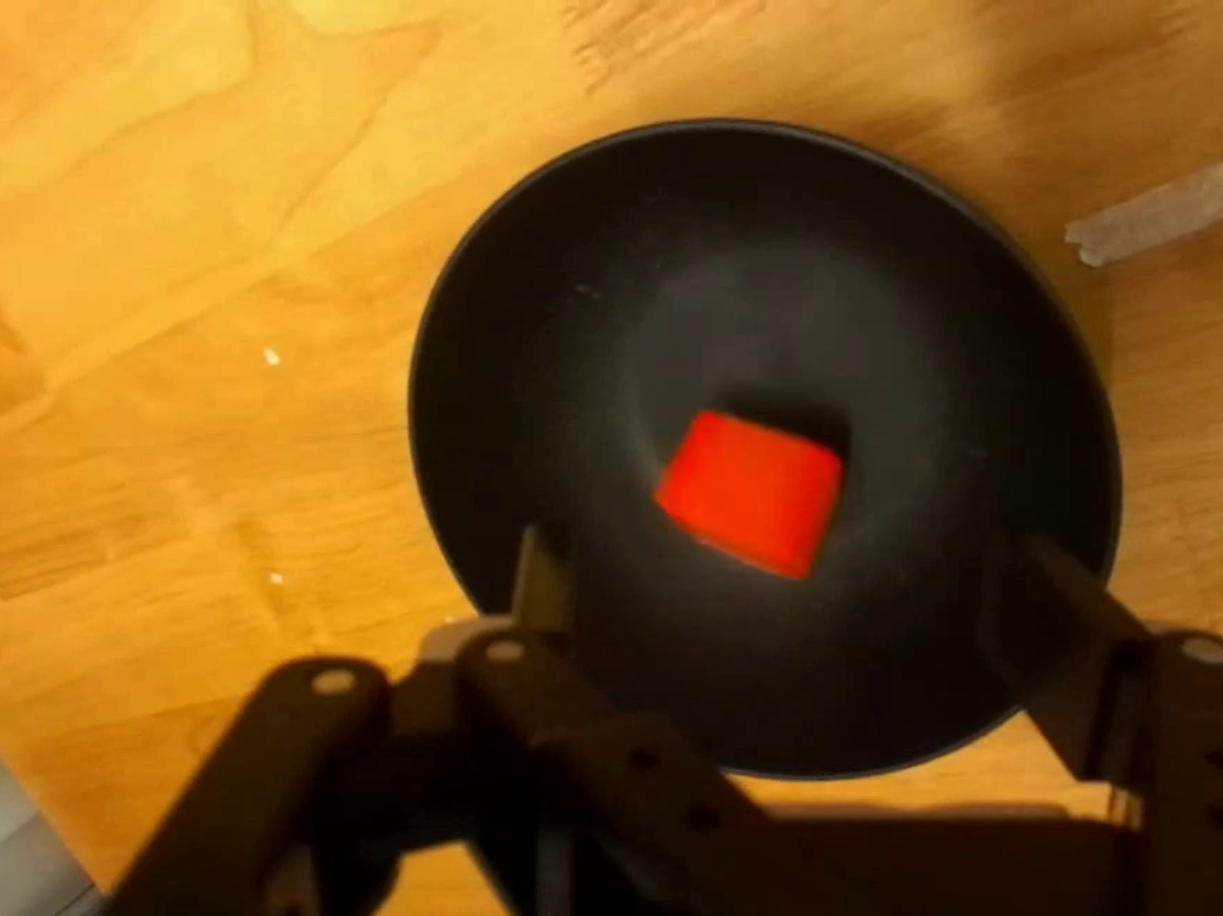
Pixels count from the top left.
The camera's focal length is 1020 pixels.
[request] Tell me if the red-orange block would slide into a 20 mm opening without touching the sides.
[reply] No.
[request] the depth at the red-orange block? No need to be exact. Tell me briefly.
[reply] Around 253 mm.
[request] Distance of the black bowl from the lens? No need to be exact. Answer in a sentence.
[reply] It's 273 mm away.
